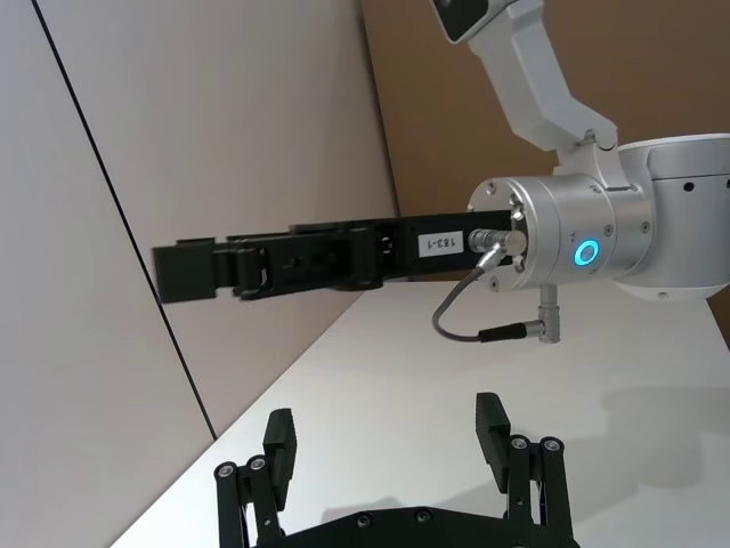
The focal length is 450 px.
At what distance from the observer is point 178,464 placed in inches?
18.27

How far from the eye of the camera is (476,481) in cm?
38.1

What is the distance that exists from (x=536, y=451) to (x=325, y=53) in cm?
70.9

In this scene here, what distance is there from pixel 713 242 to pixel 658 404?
0.255m

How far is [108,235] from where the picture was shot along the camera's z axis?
40.7cm

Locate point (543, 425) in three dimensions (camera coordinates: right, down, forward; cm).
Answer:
(16.9, 15.1, 42.8)

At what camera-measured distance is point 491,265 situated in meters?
0.186

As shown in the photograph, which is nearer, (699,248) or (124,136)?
(699,248)

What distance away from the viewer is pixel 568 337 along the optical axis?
0.564 meters

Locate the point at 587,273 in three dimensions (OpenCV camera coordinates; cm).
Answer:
(11.3, 0.3, 23.0)

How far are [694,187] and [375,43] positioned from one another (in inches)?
27.16

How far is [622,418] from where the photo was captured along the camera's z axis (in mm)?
416

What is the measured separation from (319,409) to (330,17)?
2.002 feet

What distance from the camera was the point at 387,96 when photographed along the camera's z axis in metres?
0.832

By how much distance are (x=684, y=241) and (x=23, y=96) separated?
469 millimetres

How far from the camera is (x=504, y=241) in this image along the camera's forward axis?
178 millimetres

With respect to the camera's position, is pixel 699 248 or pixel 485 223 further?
pixel 699 248

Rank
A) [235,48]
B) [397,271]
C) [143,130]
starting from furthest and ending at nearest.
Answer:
[235,48] → [143,130] → [397,271]

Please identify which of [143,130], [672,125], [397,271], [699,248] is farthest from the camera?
[672,125]

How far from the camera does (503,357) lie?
54.7cm

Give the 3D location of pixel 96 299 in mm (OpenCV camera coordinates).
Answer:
(-240, 28, 395)

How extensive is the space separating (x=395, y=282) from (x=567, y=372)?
0.398m

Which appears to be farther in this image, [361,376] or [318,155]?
[318,155]
